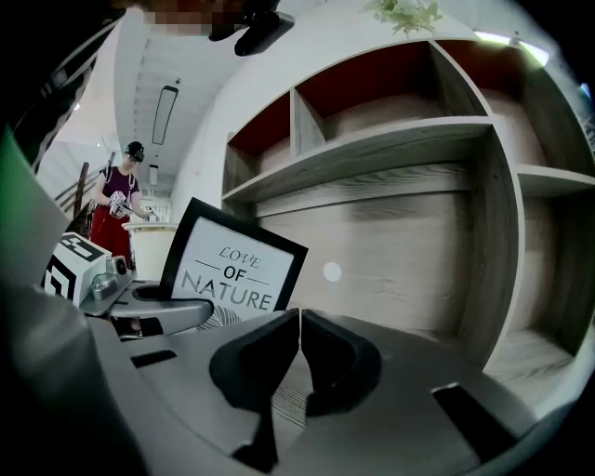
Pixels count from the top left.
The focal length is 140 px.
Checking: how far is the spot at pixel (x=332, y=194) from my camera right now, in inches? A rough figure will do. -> 13 in
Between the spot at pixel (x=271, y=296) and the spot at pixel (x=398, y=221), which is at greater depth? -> the spot at pixel (x=398, y=221)
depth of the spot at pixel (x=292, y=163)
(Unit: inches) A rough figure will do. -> 10 in
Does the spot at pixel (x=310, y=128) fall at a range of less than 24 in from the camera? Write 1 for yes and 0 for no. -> 1
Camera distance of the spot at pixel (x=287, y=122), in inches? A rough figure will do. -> 15 in
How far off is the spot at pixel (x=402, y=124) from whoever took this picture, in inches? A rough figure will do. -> 5 in
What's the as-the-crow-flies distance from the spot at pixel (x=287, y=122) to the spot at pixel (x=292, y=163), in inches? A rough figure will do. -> 10 in
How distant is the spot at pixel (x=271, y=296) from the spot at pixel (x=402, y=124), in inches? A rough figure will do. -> 11 in
